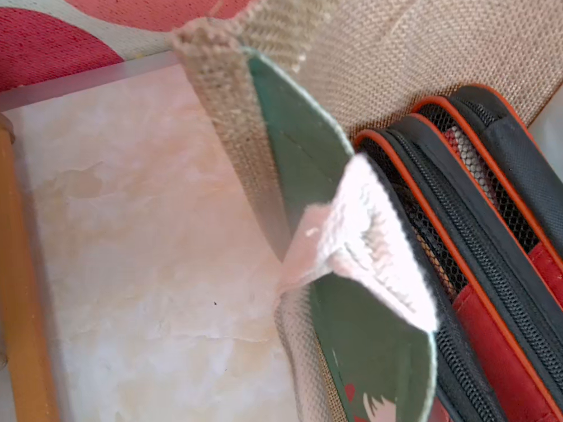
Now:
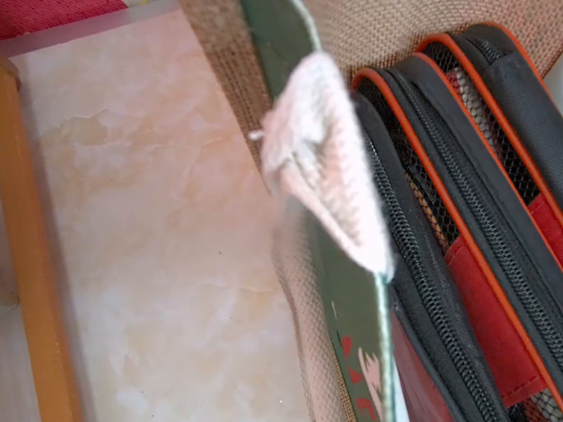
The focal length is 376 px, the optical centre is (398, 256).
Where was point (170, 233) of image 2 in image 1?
[165, 285]
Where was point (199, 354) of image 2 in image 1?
[193, 408]
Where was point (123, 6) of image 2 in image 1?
[119, 60]
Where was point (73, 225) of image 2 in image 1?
[65, 279]
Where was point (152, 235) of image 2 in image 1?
[146, 287]
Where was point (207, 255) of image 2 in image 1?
[202, 306]
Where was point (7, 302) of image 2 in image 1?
out of view
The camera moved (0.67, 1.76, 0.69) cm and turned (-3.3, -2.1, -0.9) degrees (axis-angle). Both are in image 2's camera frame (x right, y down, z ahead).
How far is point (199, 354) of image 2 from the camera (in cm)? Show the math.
In image 1: (193, 408)
Lens distortion: small, but non-square pixels can throw off triangulation
Depth by eye: about 27.7 cm
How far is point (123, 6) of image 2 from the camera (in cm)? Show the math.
In image 1: (119, 60)
Lens distortion: small, but non-square pixels can throw off triangulation
Depth by eye: about 34.8 cm
